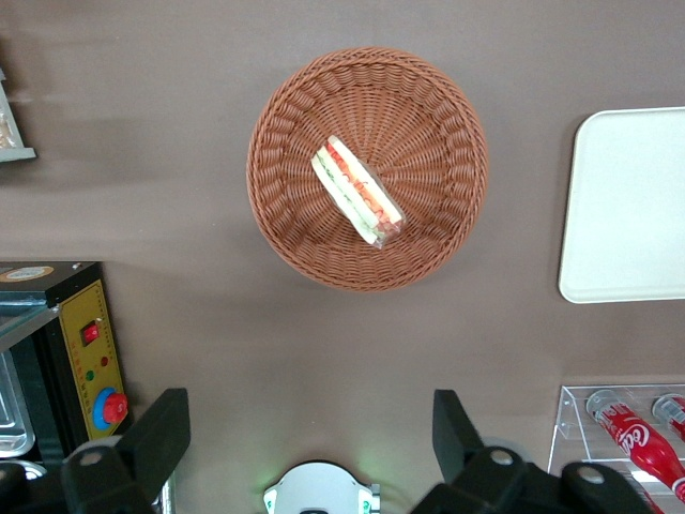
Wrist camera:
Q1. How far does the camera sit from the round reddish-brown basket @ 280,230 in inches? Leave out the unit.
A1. 21.3

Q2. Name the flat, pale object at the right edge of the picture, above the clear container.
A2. A white rectangular tray

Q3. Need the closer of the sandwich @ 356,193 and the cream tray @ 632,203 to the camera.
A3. sandwich

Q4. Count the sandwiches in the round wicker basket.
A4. There is one sandwich in the basket.

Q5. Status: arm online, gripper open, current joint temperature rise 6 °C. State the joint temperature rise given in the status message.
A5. 6 °C

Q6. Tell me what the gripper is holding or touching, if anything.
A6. The gripper isn't holding or touching anything.

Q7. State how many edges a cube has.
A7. A cube has twelve edges.

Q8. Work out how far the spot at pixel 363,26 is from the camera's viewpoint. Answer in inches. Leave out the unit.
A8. 19.8

